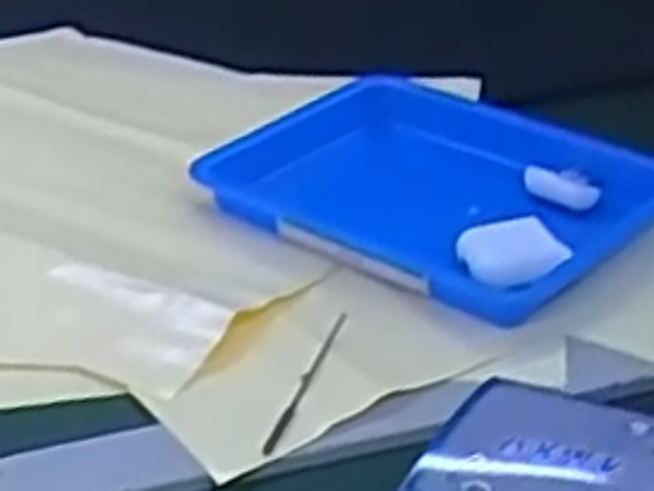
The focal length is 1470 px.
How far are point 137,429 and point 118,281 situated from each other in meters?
0.10

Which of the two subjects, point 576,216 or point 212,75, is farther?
point 212,75

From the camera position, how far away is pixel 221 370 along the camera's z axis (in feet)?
2.15

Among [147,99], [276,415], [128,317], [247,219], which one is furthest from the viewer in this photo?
[147,99]

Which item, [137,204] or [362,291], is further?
[137,204]

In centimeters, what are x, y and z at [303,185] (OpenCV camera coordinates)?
(-1.3, -3.2, 78.1)

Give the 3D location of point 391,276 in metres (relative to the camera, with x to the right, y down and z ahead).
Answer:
(0.031, 0.015, 0.708)

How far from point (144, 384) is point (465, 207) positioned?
0.21 metres

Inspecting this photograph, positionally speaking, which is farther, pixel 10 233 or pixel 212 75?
pixel 212 75

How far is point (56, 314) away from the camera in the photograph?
706 mm

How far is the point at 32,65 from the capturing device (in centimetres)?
95.8

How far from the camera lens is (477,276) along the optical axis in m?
0.70

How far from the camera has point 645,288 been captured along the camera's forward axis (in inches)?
27.26

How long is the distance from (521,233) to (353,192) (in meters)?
0.10

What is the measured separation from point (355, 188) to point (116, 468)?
0.24 m

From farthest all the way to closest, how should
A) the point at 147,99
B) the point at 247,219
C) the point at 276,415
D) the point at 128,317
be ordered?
the point at 147,99 → the point at 247,219 → the point at 128,317 → the point at 276,415

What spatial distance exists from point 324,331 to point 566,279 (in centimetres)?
11.8

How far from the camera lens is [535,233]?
0.72 metres

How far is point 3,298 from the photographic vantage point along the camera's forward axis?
0.72 m

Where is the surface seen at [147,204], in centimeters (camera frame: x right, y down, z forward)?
(-9.9, -2.2, 81.1)

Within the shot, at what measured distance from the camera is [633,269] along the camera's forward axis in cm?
70.4

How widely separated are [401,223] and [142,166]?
0.18 m

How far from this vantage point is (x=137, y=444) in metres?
0.62
